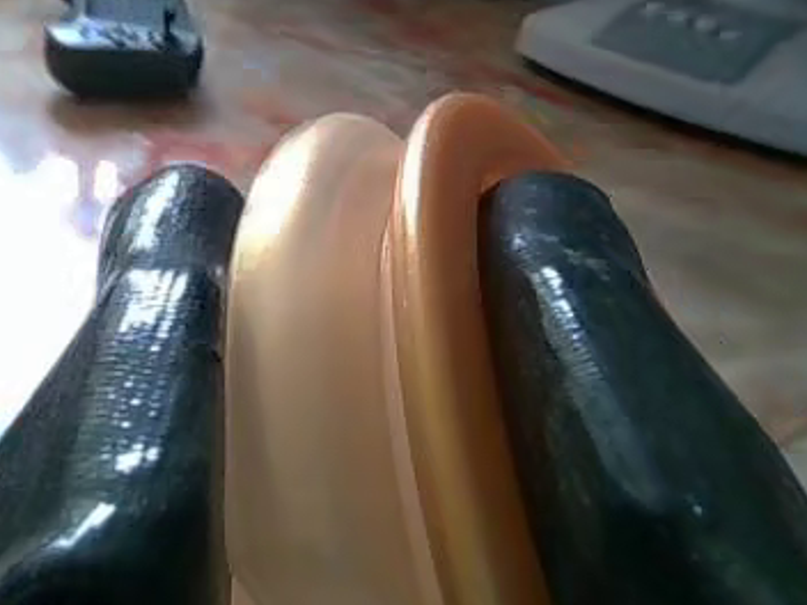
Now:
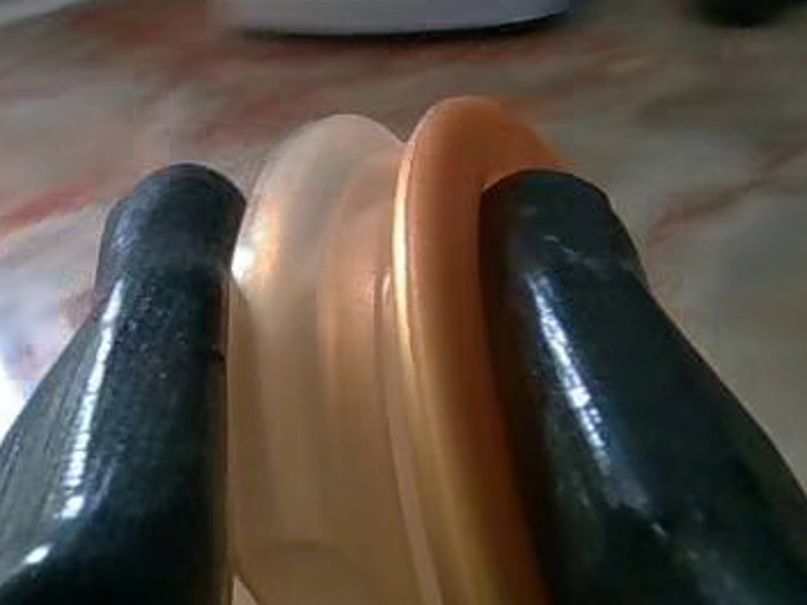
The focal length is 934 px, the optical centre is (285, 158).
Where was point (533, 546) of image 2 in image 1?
on the gripper
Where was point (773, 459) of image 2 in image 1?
on the gripper
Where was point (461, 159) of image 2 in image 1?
on the gripper
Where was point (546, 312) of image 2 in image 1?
on the gripper
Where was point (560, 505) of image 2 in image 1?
on the gripper
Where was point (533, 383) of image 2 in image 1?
on the gripper
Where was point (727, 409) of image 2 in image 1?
on the gripper
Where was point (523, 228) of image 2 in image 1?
on the gripper
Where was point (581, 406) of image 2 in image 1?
on the gripper
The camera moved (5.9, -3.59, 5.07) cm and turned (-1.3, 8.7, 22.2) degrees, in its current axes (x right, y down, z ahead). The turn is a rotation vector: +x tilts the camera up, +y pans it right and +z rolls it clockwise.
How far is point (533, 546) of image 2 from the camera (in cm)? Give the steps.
Match in image 1: it moves with the camera, so can't triangulate
Estimated depth ≈ 6.5 cm
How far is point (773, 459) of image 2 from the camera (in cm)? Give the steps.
Match in image 1: it moves with the camera, so can't triangulate
Estimated depth ≈ 6.0 cm
